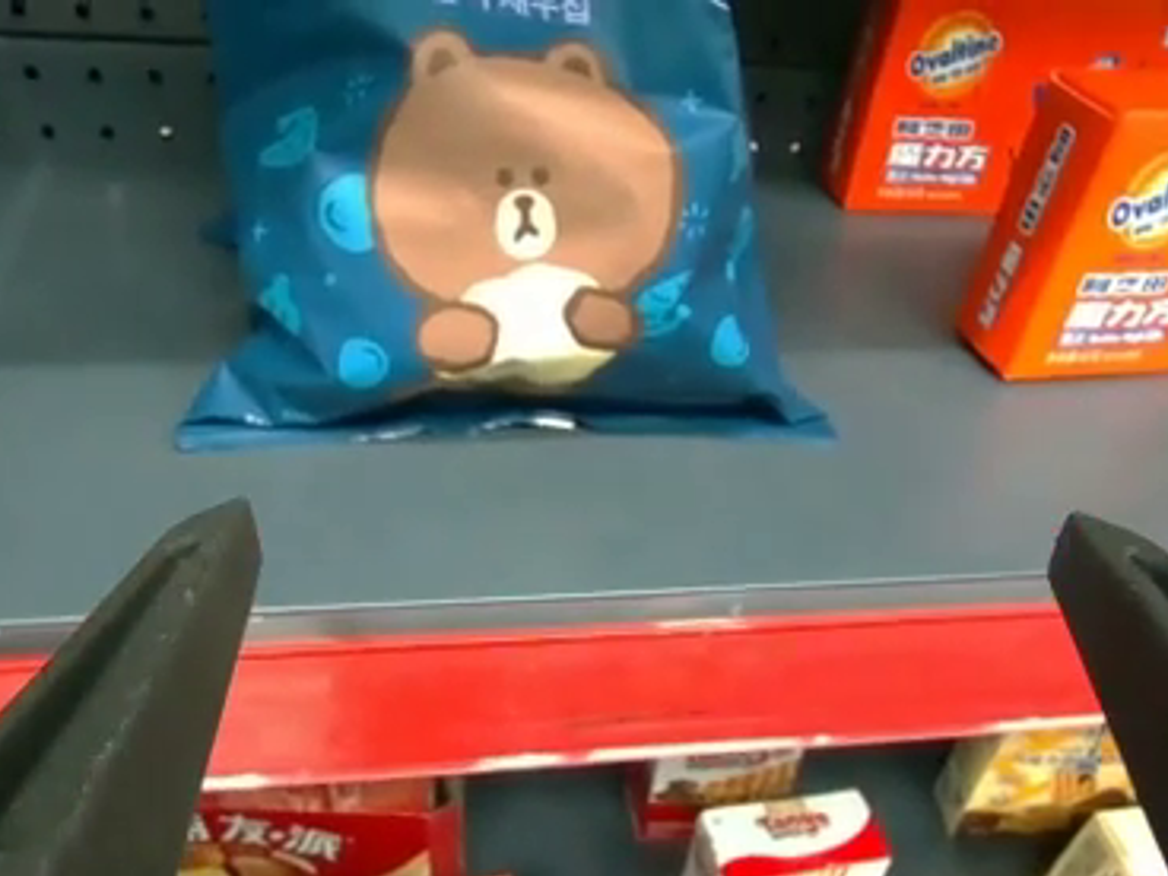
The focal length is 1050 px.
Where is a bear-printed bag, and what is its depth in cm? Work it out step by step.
Pixel: (490, 220)
Edges: (230, 225), (756, 225)
Apparent size = 756 - 230 = 526 px
Physical size: about 16.3 cm
Distance = focal length * physical size / apparent size = 1050 * 16.3 / 526 = 32.5 cm
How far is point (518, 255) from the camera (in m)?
0.306
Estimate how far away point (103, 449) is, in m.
0.328
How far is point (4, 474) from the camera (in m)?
0.316
